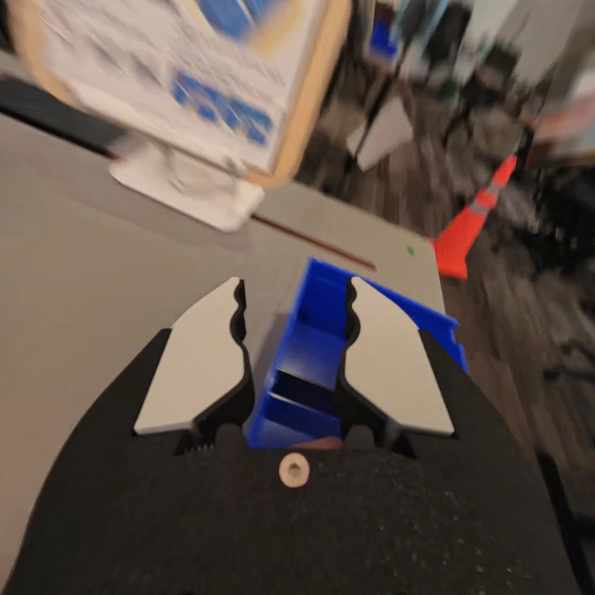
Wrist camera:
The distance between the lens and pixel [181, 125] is one foot.
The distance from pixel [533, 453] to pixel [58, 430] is six feet.
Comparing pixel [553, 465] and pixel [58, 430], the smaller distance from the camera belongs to pixel [58, 430].
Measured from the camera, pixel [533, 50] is fifteen feet away.
